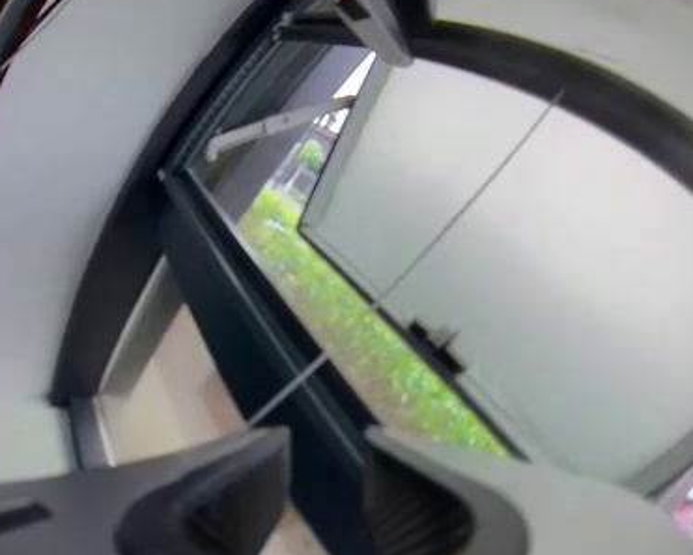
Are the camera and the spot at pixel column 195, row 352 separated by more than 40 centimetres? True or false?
true
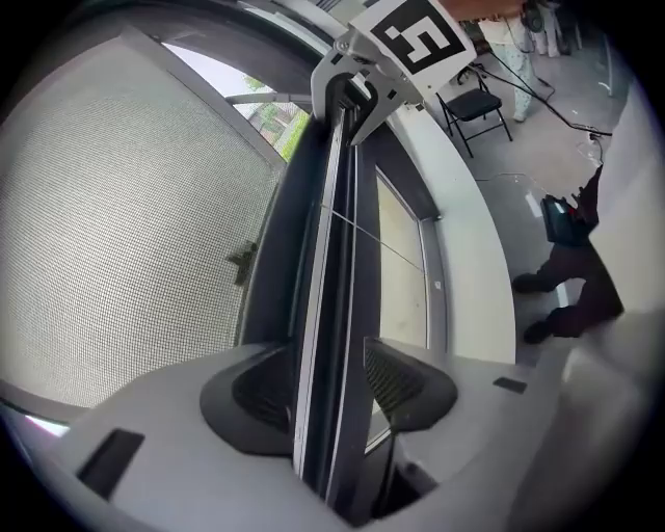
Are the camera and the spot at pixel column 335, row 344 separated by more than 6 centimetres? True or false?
true
